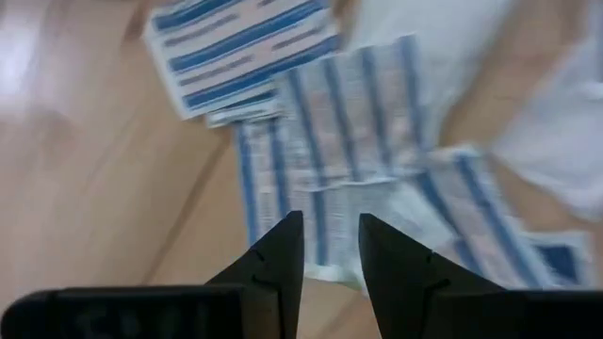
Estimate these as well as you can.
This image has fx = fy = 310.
How wide is the blue-striped packet at pixel <349, 95>, so I know how far to open the claw? Round it. 6 cm
distance camera the blue-striped packet at pixel <349, 95>
Round it. 14 cm
